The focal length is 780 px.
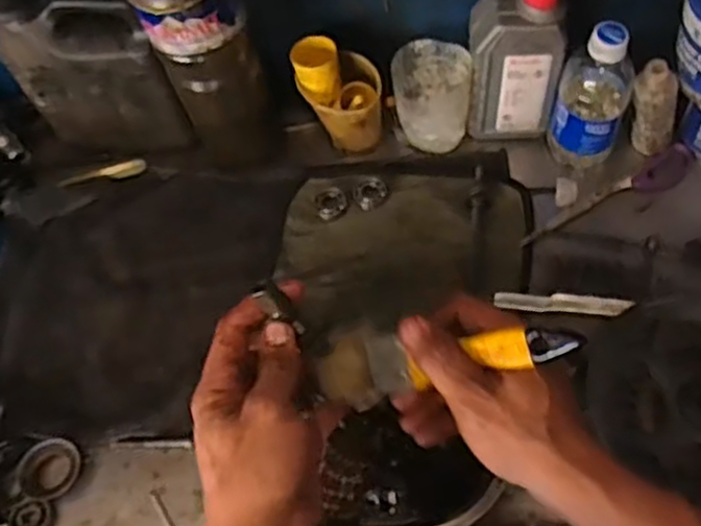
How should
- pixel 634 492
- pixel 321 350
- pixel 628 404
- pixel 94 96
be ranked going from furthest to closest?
pixel 94 96, pixel 628 404, pixel 321 350, pixel 634 492

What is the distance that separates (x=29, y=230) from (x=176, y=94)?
7.43 inches

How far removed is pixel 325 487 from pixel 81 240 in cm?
32.9

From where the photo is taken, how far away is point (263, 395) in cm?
45.0

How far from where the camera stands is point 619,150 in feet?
2.428

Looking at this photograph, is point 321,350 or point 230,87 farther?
point 230,87

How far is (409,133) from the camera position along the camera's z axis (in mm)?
757

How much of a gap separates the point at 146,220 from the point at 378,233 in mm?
211

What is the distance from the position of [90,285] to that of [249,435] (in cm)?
35.4

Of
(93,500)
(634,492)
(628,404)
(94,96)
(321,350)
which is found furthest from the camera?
(94,96)

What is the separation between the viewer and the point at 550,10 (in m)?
0.621

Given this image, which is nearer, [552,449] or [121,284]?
[552,449]

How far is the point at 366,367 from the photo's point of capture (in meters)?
0.493

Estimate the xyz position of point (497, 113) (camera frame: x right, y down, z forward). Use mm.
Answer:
(139, -142, 723)

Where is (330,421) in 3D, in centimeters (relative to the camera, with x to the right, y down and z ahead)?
(-1.1, 10.0, 51.4)

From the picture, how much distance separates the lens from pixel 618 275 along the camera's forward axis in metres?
0.661

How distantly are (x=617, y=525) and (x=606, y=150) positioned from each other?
1.388 feet

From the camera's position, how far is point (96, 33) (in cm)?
65.7

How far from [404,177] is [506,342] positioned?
344 mm

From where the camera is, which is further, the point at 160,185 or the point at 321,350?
the point at 160,185

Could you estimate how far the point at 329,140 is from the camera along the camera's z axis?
773 mm

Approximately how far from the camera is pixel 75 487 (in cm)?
64.2

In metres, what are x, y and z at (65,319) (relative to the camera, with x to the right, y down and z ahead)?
(-0.240, 0.047, 0.722)
